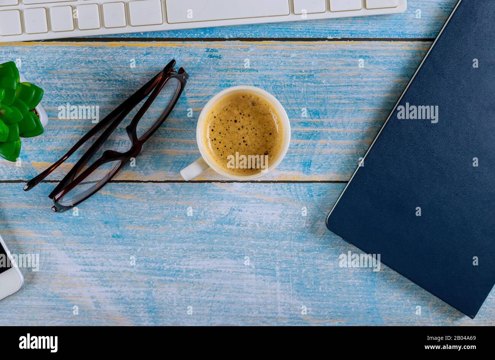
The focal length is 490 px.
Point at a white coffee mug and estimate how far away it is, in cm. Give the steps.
Location: (200, 136)
Opposite edges: (181, 175), (280, 103)
Size in the image = sqrt((280 - 181)^2 + (175 - 103)^2) = 122 px
Physical size ≈ 8.2 cm
Depth = focal length * physical size / size in the image = 490 * 8.2 / 122 = 32.9 cm
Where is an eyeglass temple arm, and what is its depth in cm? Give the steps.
Location: (89, 134)
Opposite edges: (24, 190), (162, 72)
Size in the image = sqrt((162 - 24)^2 + (190 - 72)^2) = 182 px
Physical size ≈ 12.9 cm
Depth = focal length * physical size / size in the image = 490 * 12.9 / 182 = 34.7 cm
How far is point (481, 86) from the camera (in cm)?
35.3
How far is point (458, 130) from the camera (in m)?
0.357
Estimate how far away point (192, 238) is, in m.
0.375
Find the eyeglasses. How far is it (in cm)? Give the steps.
Location: (105, 149)
Opposite edges: (52, 208), (184, 70)
Size in the image = sqrt((184 - 52)^2 + (208 - 70)^2) = 191 px
Physical size ≈ 13.9 cm
Depth = focal length * physical size / size in the image = 490 * 13.9 / 191 = 35.7 cm
